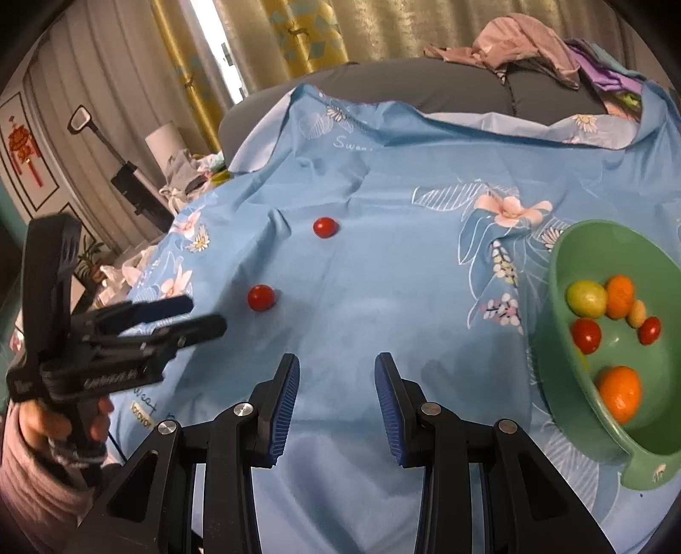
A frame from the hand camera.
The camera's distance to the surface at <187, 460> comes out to 5.8cm.
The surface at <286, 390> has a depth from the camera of 9.1cm.
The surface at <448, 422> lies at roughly 6.9cm from the camera.
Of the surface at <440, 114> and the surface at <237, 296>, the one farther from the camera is the surface at <440, 114>.
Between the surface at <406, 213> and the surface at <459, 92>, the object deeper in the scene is the surface at <459, 92>.
